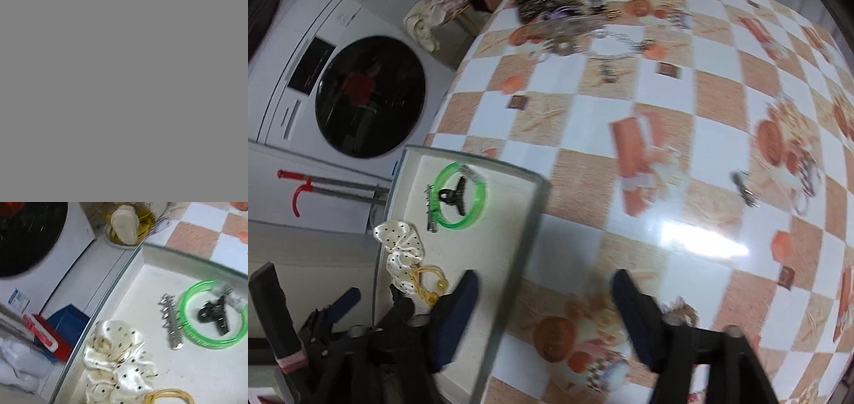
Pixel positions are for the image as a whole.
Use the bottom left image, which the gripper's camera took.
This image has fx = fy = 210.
- Tell me the distance from the camera to the silver clip at pixel 171,322. No need to be exact. Use a full sentence.
- The camera is separated from the silver clip at pixel 171,322 by 0.20 m.
- Along the viewing direction, how far away is the washing machine at pixel 13,215? No need to be exact. Use a full sentence.
- The washing machine at pixel 13,215 sits 0.64 m from the camera.
- Looking at this photo, what's the depth of the polka-dot scrunchie at pixel 117,378? No need to be exact. Use a full sentence.
- The camera is separated from the polka-dot scrunchie at pixel 117,378 by 0.15 m.
- How far off is the washing machine at pixel 13,215 from the silver clip at pixel 171,322? No need to be exact. Use a full sentence.
- Going straight from the silver clip at pixel 171,322 to the washing machine at pixel 13,215 covers 0.74 m.
- What's the distance from my viewpoint to the spot at pixel 131,266? No need to be exact. Tell me briefly.
- The depth of the spot at pixel 131,266 is 0.23 m.
- What distance separates the spot at pixel 221,287 from the camera? No need to be exact. Use a full sentence.
- From the viewpoint of this photo, the spot at pixel 221,287 is 0.21 m away.
- How far away from the viewer does the spot at pixel 148,342 sit? No need to be exact. Tell me briefly.
- The depth of the spot at pixel 148,342 is 0.21 m.
